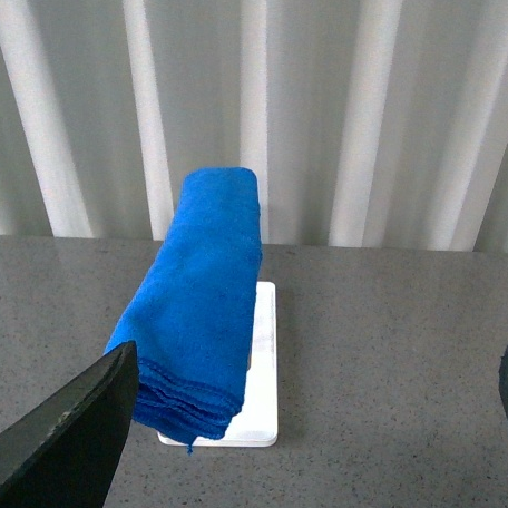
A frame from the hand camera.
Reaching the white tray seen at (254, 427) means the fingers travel 27 millimeters to the left, 261 millimeters down and 201 millimeters forward.
